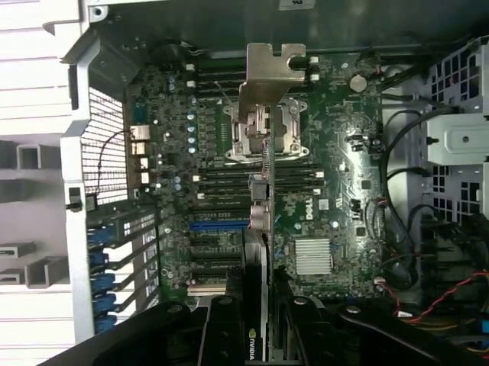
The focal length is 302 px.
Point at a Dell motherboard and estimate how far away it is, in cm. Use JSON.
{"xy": [337, 175], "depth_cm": 36.9}
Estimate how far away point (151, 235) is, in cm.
36.4
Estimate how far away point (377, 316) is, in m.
0.096
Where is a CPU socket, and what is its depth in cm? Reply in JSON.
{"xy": [236, 129], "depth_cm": 37.0}
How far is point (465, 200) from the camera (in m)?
0.311
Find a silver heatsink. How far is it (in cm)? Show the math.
Location: (312, 255)
Edge pixels: (312, 239), (313, 275)
Size in pixels = √((313 - 312)² + (275 - 239)²) = 36 px
Real size ≈ 4.5 cm
Distance = focal length · real size / size in pixels = 302 · 4.5 / 36 = 37.8 cm
